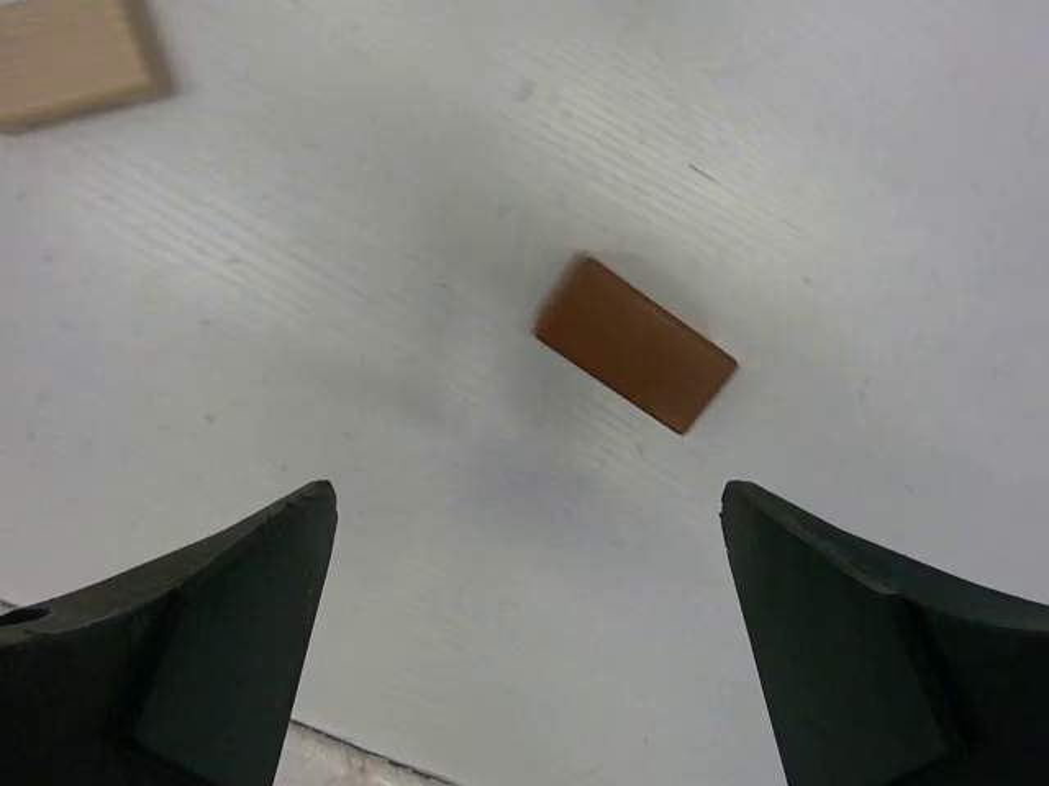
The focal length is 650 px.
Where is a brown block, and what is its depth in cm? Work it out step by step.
Location: (636, 344)
Opposite edges: (552, 288), (711, 402)
Size in pixels = √((711 - 552)² + (402 - 288)²) = 196 px
Physical size ≈ 5.9 cm
Distance from the camera = focal length · physical size / size in pixels = 650 · 5.9 / 196 = 19.6 cm
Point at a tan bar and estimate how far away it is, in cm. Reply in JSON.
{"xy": [68, 56], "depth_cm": 18.6}
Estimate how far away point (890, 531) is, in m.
0.243
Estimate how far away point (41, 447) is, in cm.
23.4
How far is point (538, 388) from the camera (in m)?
0.227
